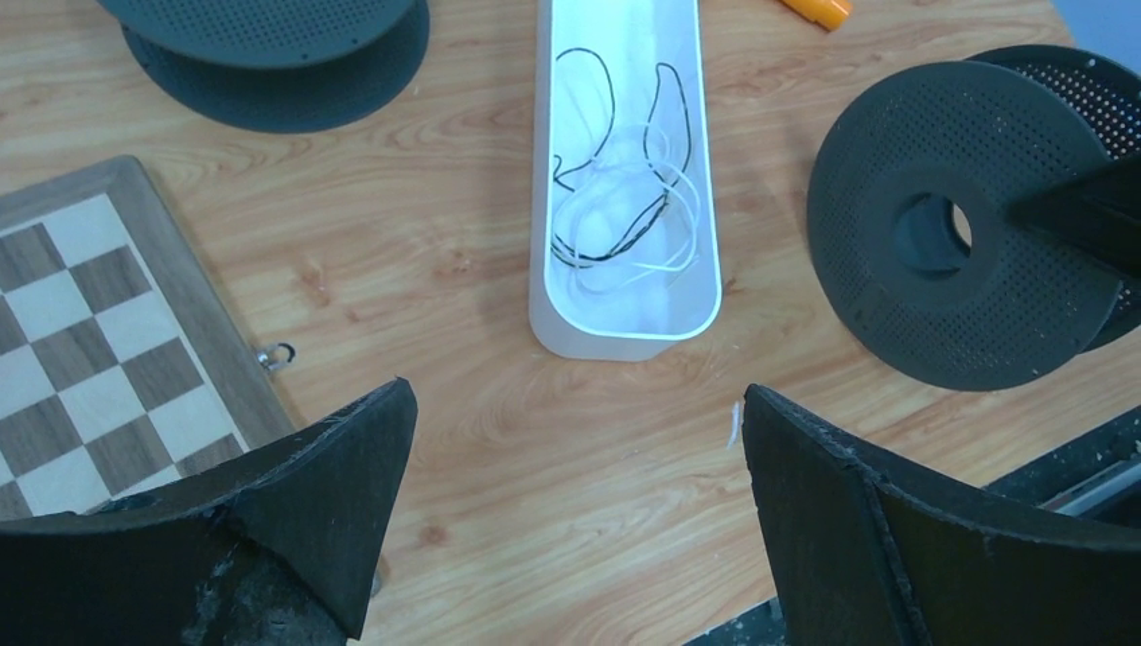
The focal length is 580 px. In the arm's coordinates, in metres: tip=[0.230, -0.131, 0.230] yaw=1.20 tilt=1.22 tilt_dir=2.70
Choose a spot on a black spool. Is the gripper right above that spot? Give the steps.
Black spool: pixel (279, 66)
Where the gripper would land: (501, 469)
Offset right in the picture ~ -0.143 m
Offset up in the picture ~ 0.210 m
Picture right, in the arm's axes = (cos(yaw), sin(yaw)) = (cos(1.20), sin(1.20)) = (0.362, 0.932)
Picture up, in the arm's axes = (-sin(yaw), cos(yaw)) = (-0.932, 0.362)
Move = offset right * picture right + offset up * picture up = -0.143 * (0.362, 0.932) + 0.210 * (-0.932, 0.362) = (-0.247, -0.057) m
Goal = tip + move = (0.230, -0.131) + (-0.247, -0.057) = (-0.017, -0.188) m
Length of the move = sqrt((-0.247)**2 + (-0.057)**2) = 0.253 m
Lined up (within 0.02 m)? 0.253 >= 0.02, so no
